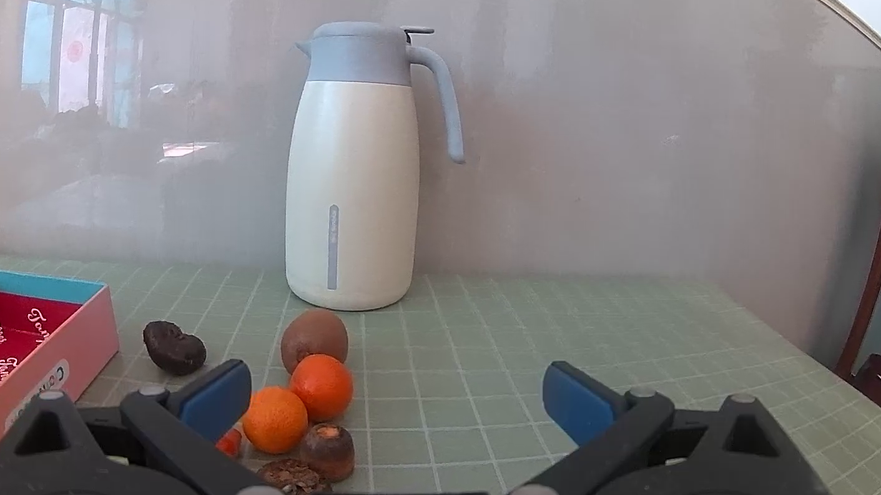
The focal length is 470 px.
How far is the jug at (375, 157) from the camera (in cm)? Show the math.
Real size ≈ 25.7 cm
Endpoints: (365, 311), (385, 25)
Size in pixels = sqrt((385 - 365)^2 + (311 - 25)^2) = 287 px
Distance = focal length * real size / size in pixels = 470 * 25.7 / 287 = 42.1 cm
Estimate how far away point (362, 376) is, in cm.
33.1
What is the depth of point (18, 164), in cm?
46.8
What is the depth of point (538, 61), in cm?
48.9
